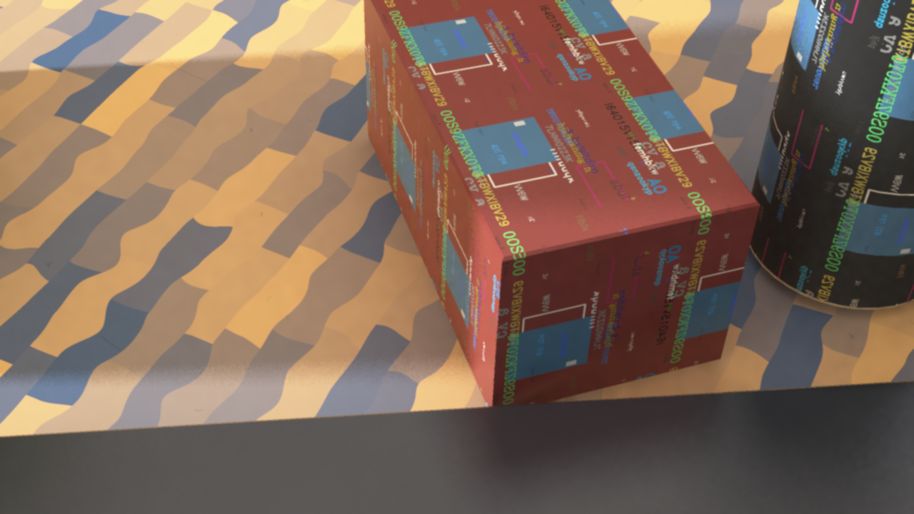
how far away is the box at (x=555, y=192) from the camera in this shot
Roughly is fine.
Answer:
Around 348 mm.
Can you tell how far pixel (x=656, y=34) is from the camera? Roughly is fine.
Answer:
It's about 517 mm away.
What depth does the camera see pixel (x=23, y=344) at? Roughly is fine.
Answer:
The depth is 391 mm.
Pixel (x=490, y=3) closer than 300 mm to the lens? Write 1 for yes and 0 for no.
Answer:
0
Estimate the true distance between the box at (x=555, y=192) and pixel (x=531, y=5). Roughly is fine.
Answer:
Approximately 91 mm.
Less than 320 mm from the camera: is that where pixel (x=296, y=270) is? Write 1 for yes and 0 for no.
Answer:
0
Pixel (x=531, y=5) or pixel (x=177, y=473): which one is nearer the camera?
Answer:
The closer one is pixel (x=177, y=473).
